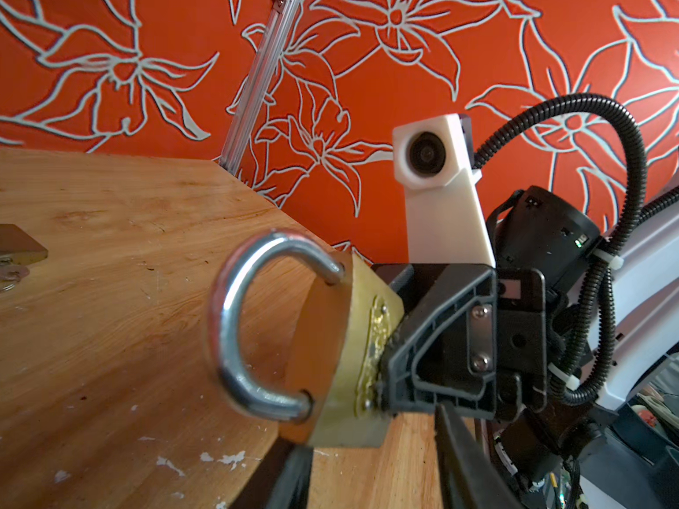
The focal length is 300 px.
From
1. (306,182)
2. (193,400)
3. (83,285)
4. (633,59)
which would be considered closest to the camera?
(193,400)

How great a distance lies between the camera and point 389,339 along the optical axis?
0.092 m

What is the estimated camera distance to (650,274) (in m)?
0.219

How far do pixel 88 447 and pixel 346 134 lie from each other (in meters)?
0.634

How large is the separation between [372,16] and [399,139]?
627mm

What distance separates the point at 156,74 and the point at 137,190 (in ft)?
0.701

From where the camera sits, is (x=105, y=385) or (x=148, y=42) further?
(x=148, y=42)

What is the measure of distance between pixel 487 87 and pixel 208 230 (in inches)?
22.69

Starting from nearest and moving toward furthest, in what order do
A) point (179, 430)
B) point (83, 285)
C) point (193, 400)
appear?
point (179, 430) < point (193, 400) < point (83, 285)

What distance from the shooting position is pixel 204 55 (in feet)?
1.982

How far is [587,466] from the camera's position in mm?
442

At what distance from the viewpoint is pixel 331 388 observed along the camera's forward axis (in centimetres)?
7.1

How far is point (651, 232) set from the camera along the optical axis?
22.5 centimetres

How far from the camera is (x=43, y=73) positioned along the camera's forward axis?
0.442m

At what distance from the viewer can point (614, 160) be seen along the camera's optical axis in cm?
50.0

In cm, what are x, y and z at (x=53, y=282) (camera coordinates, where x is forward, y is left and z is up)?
(30.8, 26.2, -2.3)

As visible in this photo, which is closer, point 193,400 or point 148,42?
point 193,400

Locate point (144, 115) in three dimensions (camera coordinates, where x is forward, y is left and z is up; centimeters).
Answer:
(57.8, 35.0, 23.8)

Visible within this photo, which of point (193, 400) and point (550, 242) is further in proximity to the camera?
point (193, 400)

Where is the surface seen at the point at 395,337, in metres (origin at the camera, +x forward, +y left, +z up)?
(0.094, -0.019, -0.025)

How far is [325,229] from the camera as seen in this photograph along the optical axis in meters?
0.766

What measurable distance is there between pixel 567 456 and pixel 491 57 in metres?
0.620

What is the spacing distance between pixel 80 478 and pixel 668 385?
1.496 metres
